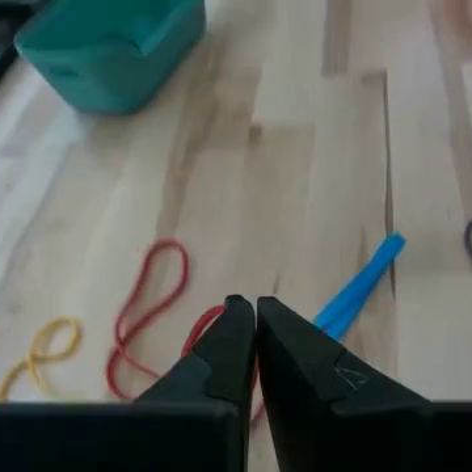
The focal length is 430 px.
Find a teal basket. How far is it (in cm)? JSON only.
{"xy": [100, 74], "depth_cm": 29.7}
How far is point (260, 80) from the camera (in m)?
0.313
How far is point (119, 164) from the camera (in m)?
0.302
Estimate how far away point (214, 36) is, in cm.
36.7
